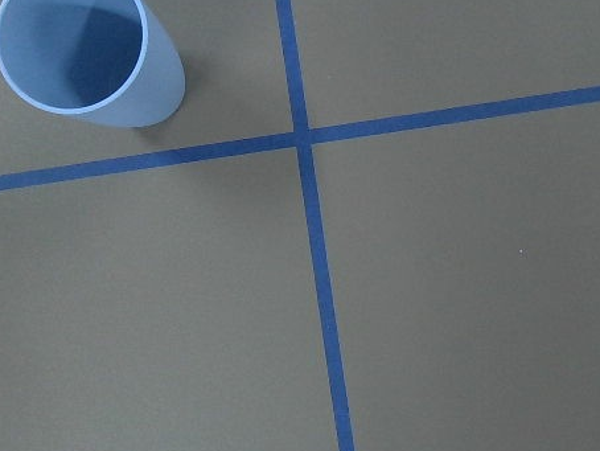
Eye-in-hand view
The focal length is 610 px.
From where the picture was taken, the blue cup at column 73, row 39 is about 38.0 cm away.
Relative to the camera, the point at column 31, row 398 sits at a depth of 42.9 cm.
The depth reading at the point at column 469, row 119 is 39.5 cm.
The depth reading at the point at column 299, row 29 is 40.8 cm.
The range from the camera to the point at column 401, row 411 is 40.1 cm.
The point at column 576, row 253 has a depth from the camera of 38.8 cm.
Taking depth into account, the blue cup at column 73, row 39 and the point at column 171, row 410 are 24.3 cm apart.
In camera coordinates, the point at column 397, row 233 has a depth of 40.1 cm.
